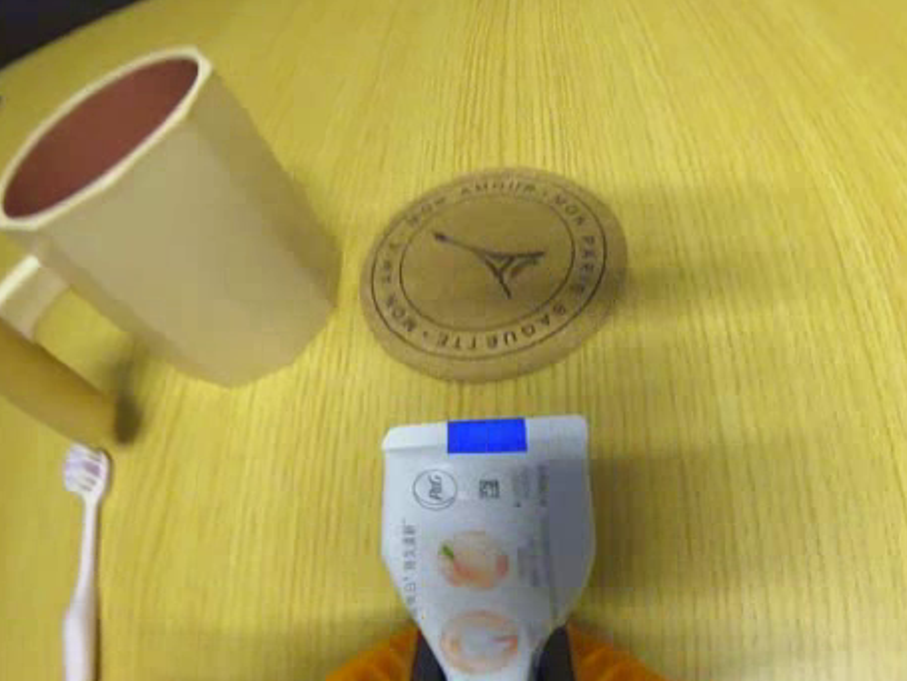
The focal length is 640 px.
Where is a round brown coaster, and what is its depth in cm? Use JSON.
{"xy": [498, 254], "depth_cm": 22.6}
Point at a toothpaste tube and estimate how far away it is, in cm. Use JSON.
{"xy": [462, 490], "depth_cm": 12.9}
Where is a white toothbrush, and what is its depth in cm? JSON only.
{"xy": [90, 470], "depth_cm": 21.8}
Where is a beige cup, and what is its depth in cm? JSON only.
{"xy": [152, 214], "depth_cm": 15.5}
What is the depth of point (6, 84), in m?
0.53
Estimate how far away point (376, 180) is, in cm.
26.2
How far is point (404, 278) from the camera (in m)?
0.23
